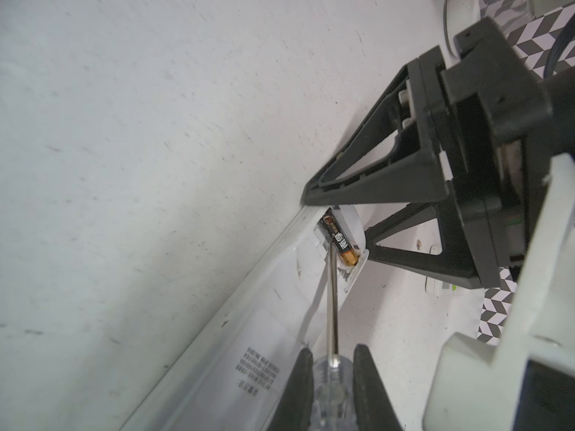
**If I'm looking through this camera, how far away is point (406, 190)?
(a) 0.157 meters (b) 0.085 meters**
b

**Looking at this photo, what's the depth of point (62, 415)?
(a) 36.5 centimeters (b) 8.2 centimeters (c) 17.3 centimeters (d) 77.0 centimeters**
b

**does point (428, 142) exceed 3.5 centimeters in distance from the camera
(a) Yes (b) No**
a

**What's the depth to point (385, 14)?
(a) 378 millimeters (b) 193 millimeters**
b

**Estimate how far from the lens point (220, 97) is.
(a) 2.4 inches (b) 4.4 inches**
b

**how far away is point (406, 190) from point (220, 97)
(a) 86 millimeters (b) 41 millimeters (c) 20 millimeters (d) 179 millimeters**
a

